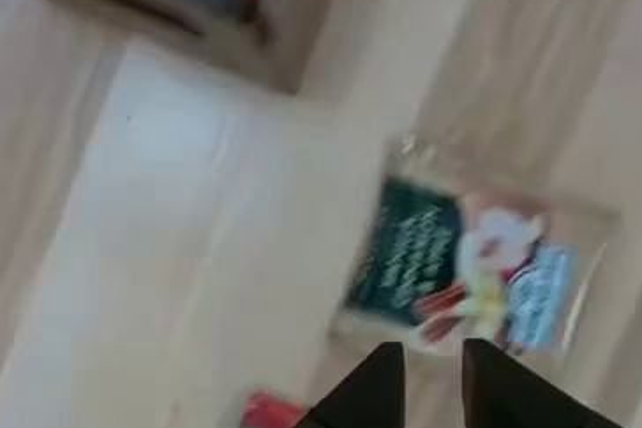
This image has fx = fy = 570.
**Question:** Forward distance along the tool axis, fingertips to the pale tea sachet at (470, 273) in cm? Return JSON.
**Answer:** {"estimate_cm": 7.2}

**Question:** Where does the pale tea sachet at (470, 273) sit, left or right, with respect to the gripper? Return JSON.
**Answer:** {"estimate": "right"}

